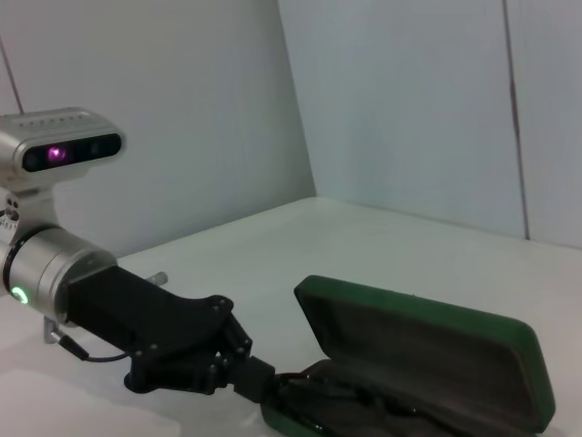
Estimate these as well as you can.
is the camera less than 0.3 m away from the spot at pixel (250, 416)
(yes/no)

no

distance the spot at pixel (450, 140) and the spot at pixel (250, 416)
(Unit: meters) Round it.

0.38 m

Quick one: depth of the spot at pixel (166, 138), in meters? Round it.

0.85 m

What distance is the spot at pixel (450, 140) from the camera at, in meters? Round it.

0.66 m

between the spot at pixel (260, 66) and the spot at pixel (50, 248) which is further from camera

the spot at pixel (260, 66)

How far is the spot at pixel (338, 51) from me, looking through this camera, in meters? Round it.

0.79 m

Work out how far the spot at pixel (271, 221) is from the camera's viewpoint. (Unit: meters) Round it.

0.86 m

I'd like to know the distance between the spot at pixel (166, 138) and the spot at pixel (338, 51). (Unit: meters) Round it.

0.26 m

